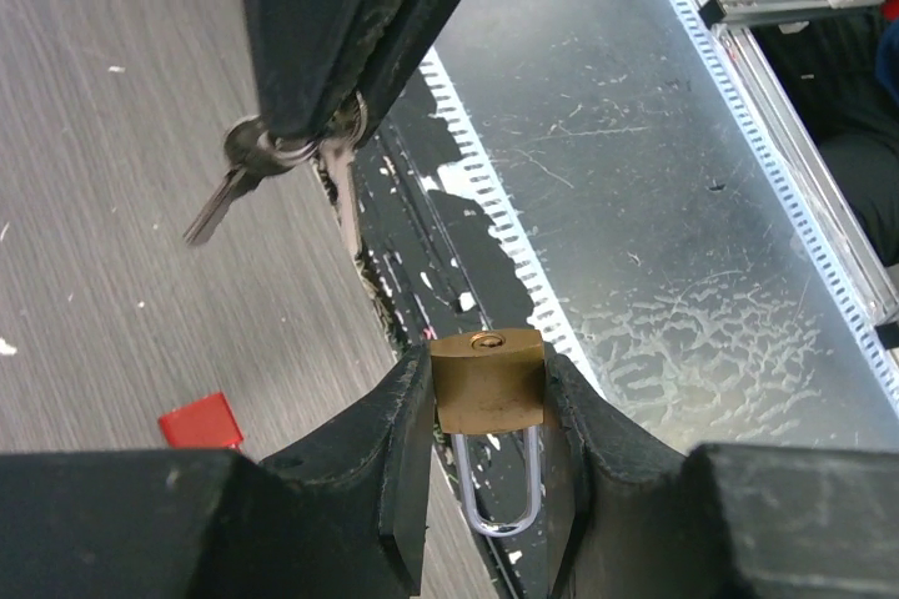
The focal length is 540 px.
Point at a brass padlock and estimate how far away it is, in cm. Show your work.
Position in the image: (490, 361)
Endpoints: (486, 330), (493, 433)
Span in pixels = sqrt((493 - 486)^2 + (433 - 330)^2) = 103 px
Real span ≈ 2.7 cm
Depth = focal length * real span / span in pixels = 540 * 2.7 / 103 = 14.2 cm
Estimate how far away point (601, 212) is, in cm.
47.4
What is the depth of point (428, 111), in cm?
43.0
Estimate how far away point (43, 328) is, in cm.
28.4
